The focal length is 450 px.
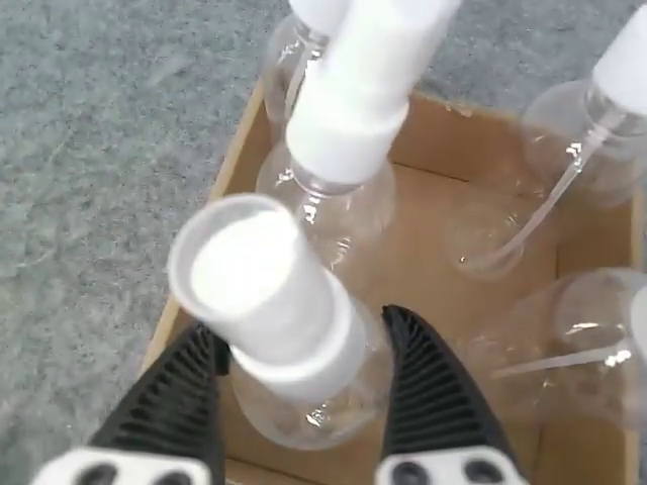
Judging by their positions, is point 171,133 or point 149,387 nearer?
point 149,387

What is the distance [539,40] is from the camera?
1.245ft

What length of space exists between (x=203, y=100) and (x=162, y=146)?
0.045 metres

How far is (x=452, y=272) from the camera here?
0.275 m

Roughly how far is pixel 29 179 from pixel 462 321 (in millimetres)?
270

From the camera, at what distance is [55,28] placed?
12.87 inches

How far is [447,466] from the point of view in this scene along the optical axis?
7.4 cm

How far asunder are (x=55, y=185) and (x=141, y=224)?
0.199ft

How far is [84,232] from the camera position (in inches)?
10.26

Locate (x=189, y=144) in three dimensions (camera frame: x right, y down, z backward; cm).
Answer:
(-9.2, -6.4, -29.4)

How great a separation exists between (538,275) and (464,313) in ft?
0.168

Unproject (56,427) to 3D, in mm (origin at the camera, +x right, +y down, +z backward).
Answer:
(-127, 85, -210)

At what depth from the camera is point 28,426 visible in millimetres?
209

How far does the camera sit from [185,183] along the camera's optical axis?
28.1 cm

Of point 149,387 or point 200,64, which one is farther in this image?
point 200,64

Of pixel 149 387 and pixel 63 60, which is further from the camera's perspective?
pixel 63 60

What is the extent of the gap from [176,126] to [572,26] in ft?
1.104

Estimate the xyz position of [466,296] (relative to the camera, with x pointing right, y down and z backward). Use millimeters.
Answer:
(79, 31, -269)

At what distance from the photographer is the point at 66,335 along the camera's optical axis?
0.230 metres

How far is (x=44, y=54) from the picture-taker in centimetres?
31.6

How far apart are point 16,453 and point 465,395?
0.210m
